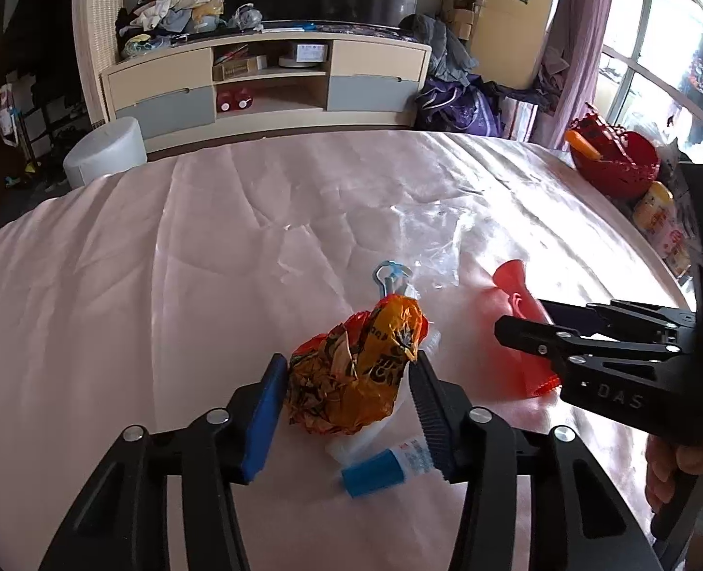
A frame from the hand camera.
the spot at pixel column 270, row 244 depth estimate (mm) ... 196
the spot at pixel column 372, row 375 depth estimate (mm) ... 100
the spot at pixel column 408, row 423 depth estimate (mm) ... 134
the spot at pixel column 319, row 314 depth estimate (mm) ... 167
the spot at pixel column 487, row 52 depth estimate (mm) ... 1170
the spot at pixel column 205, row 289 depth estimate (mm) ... 167
